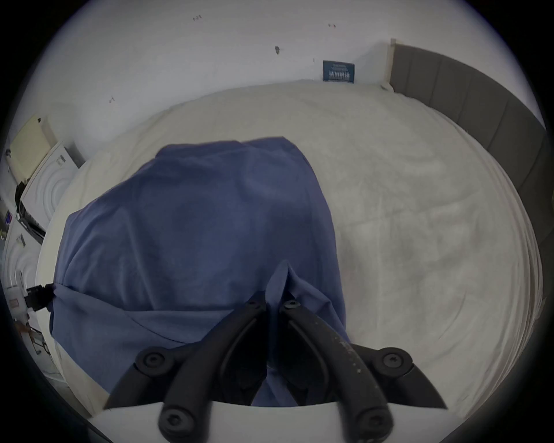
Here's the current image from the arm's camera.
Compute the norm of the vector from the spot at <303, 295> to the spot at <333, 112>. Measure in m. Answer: Close to 0.340 m.
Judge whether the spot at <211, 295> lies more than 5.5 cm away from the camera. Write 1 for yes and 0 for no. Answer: 1
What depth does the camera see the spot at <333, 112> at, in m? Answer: That's 0.277 m.
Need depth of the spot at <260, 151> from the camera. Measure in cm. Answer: Somewhere near 17.3 cm.
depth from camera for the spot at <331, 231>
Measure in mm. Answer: The depth is 130 mm.
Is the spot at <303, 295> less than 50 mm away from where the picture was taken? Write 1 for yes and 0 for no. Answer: 0
